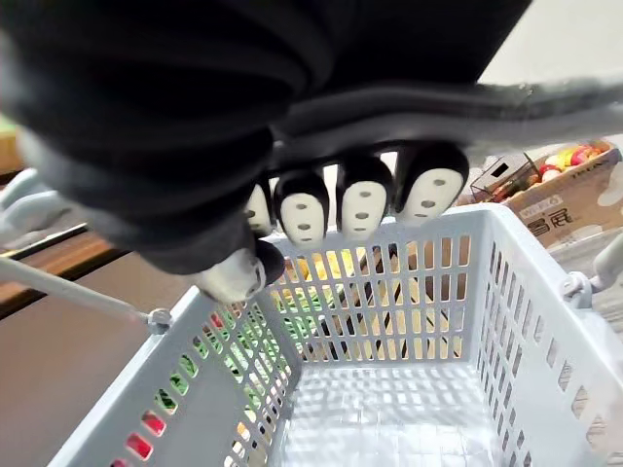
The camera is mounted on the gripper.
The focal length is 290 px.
What's the spatial distance between the surface at 433,85 and the surface at 513,366 in m?
Answer: Around 0.233 m
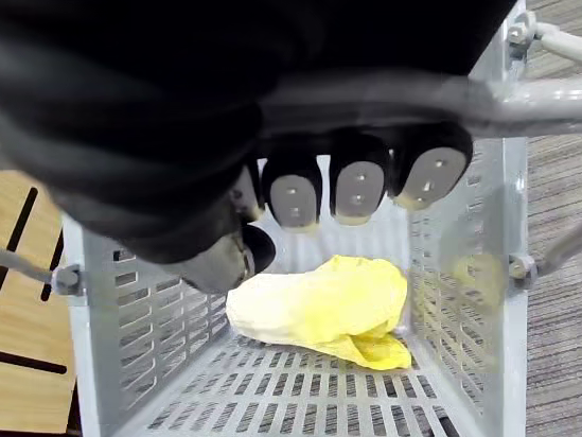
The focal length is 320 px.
What's the spatial distance between the surface at 436,87 and the surface at 490,411 in m?
Answer: Around 0.190 m
